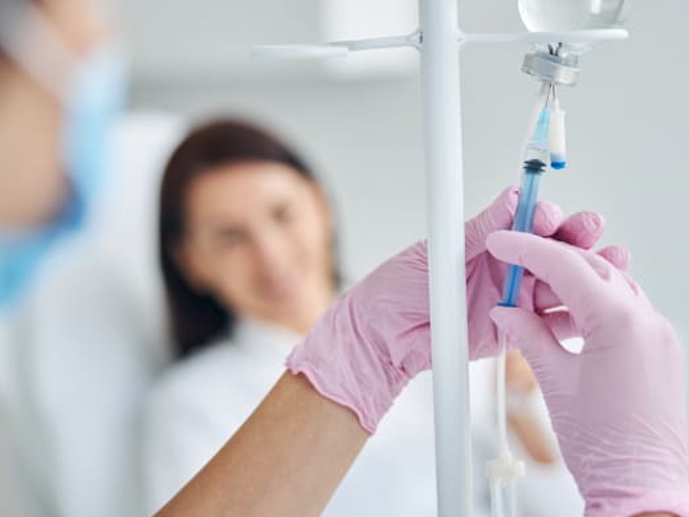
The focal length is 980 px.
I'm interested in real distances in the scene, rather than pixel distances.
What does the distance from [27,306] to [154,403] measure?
278mm

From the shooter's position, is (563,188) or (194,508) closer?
(194,508)

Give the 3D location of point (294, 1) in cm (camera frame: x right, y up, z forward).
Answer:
(-10, 52, 197)

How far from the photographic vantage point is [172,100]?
227cm

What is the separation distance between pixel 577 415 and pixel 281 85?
1601mm

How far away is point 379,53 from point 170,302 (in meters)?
0.74

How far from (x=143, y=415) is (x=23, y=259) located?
0.97 m

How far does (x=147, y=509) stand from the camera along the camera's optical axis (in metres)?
1.66

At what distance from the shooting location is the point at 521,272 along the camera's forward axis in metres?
0.85

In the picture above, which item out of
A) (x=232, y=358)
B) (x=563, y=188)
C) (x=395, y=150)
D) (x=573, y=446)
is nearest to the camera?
(x=573, y=446)

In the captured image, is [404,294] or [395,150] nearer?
[404,294]

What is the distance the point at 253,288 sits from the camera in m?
1.80

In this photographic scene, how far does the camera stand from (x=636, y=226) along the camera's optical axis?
1.65 metres

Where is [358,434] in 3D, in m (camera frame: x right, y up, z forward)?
(0.01, -0.16, 0.89)

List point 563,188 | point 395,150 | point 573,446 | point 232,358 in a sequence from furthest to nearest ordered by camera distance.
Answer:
point 395,150, point 232,358, point 563,188, point 573,446

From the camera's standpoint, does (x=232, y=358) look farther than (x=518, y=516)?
Yes

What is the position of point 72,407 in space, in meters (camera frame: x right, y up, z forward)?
(-0.47, -0.26, 1.71)

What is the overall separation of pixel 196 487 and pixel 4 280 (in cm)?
24

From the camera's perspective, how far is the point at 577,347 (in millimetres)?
1330

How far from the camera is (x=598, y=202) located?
5.15ft

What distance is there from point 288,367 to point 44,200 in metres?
0.27

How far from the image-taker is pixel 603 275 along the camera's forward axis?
31.8 inches

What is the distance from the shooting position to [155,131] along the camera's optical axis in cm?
198
